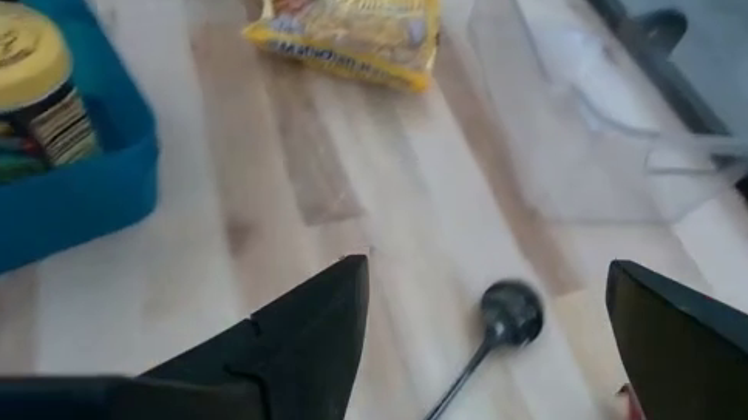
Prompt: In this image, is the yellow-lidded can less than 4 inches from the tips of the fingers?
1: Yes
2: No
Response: 2

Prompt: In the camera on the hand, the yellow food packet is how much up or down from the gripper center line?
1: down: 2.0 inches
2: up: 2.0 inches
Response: 2

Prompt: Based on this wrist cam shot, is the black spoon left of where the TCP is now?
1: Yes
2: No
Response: 2

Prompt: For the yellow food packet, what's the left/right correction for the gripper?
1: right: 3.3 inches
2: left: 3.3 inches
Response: 2

